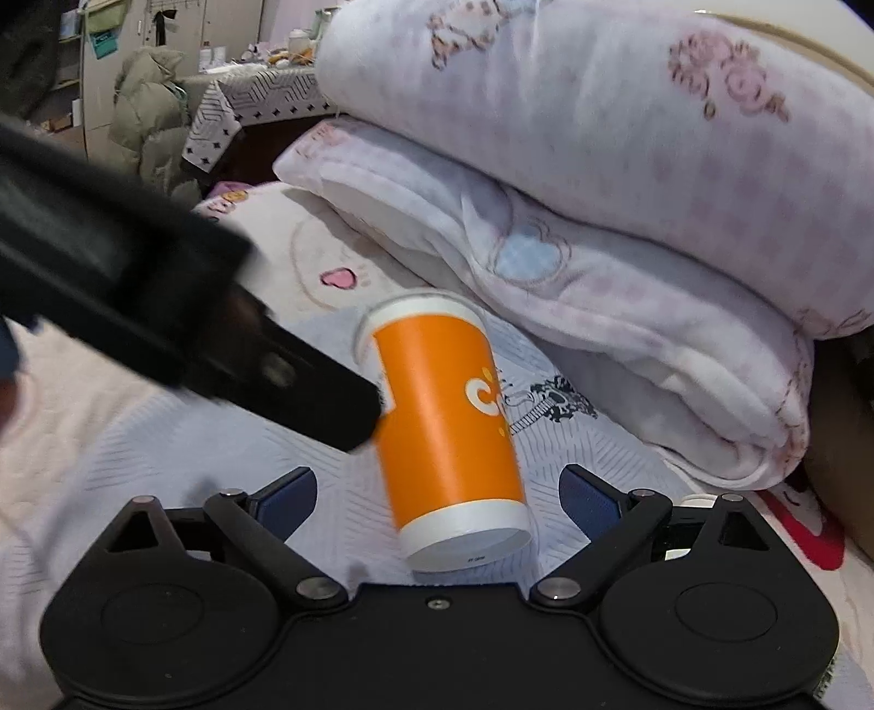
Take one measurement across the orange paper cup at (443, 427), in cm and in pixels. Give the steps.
Real span ≈ 6.1 cm
Endpoints: (376, 444), (503, 414)
Span in pixels = √((503 − 376)² + (444 − 414)²) = 130 px
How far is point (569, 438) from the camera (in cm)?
26.3
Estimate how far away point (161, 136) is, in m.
0.853
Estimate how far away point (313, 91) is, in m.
0.824
